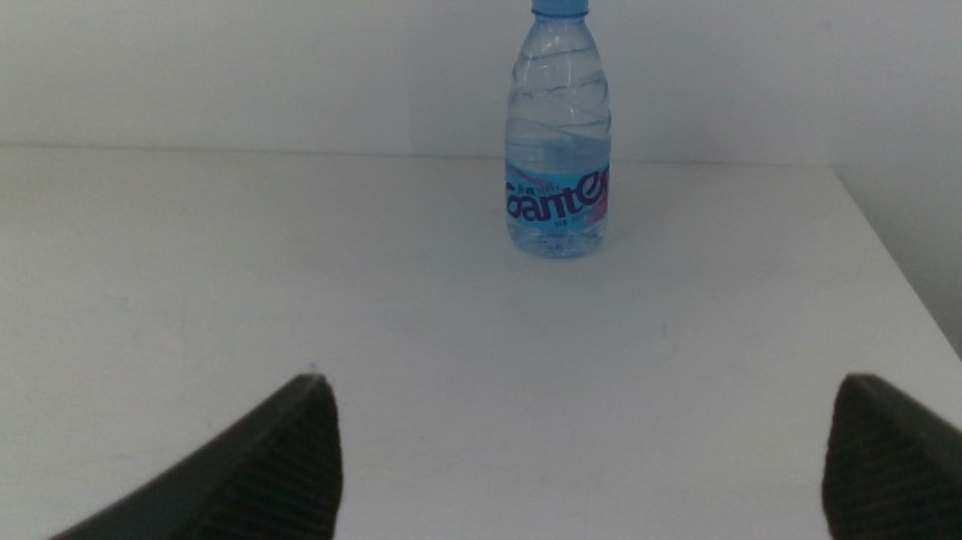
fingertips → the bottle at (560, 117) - 37 centimetres
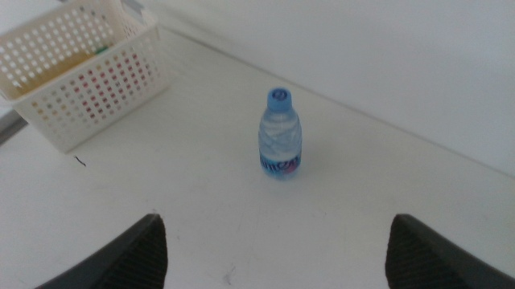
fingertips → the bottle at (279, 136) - 38 centimetres
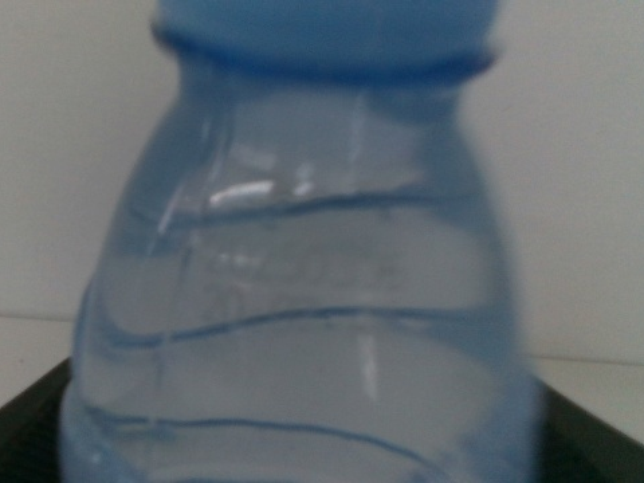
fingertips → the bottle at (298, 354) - 11 centimetres
